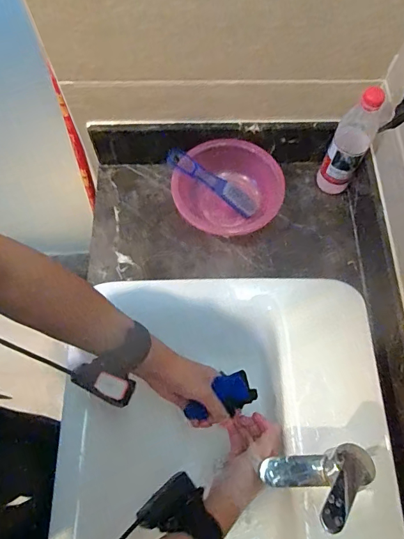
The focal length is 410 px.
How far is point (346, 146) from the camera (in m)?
0.70
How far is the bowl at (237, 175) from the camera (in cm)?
77.0
